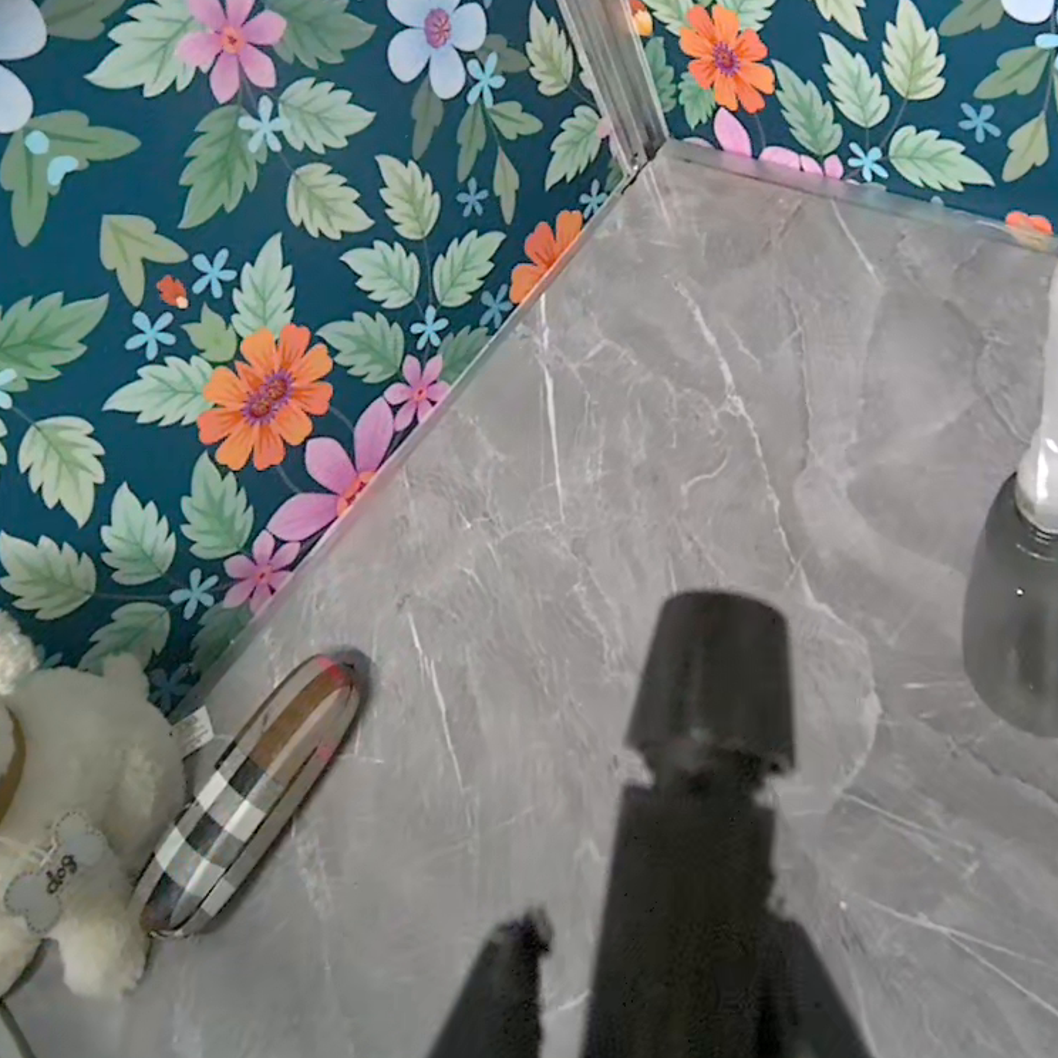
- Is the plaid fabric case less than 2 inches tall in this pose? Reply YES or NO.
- YES
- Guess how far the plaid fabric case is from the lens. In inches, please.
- around 21.3 inches
